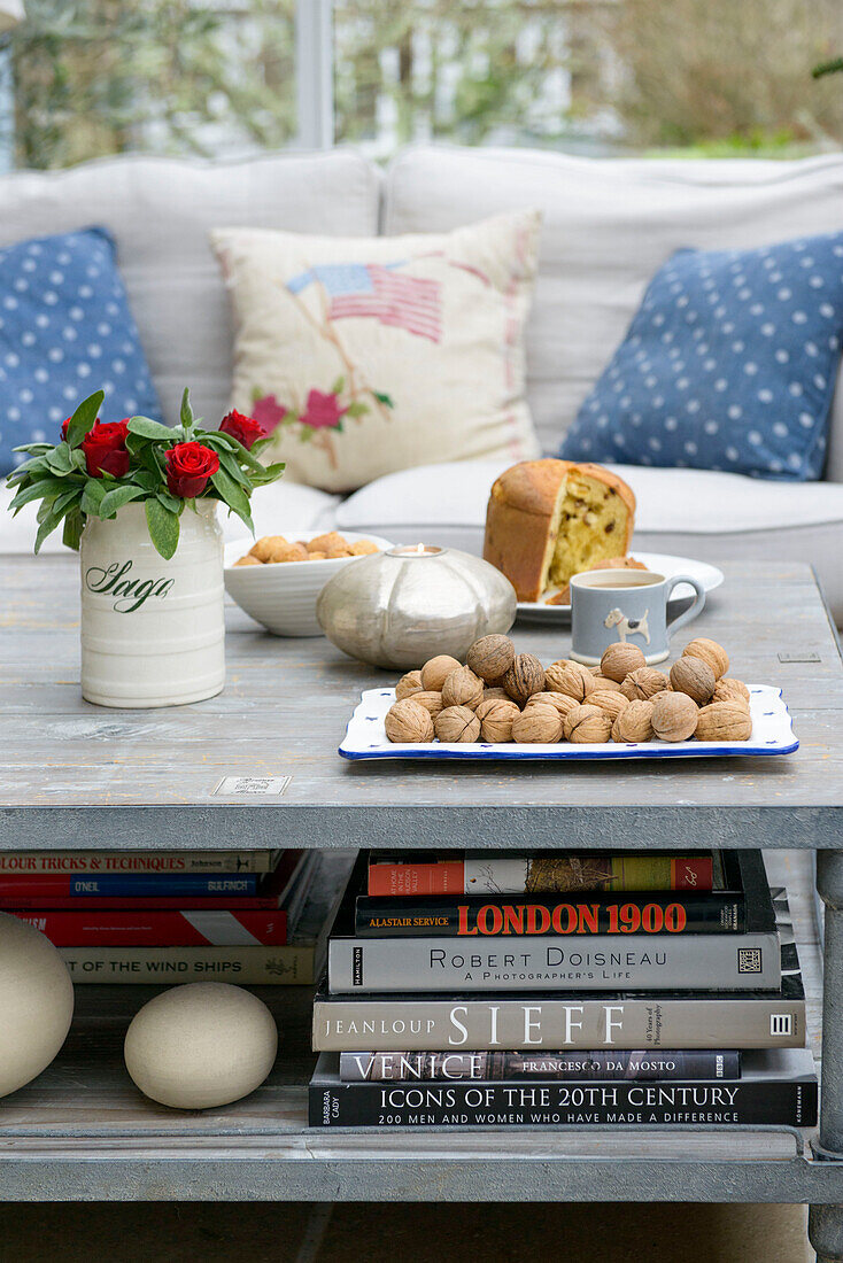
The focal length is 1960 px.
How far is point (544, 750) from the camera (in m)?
1.31
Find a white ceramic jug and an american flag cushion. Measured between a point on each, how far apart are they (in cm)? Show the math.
White ceramic jug: pixel (153, 611), depth: about 145.1 cm
American flag cushion: pixel (383, 345), depth: about 269.4 cm
Gap in the image plane: about 40.7 cm
Depth gap = 269.4 - 145.1 = 124.3 cm
Total distance = sqrt(gap in the image plane^2 + depth gap^2) = sqrt(40.7^2 + 124.3^2) = 130.8 cm
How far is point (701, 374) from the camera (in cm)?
254.6
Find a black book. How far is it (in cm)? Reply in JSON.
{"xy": [578, 1101], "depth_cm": 131.7}
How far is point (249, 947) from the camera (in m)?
1.52
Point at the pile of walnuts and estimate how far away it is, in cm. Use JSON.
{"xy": [570, 698], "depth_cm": 137.4}
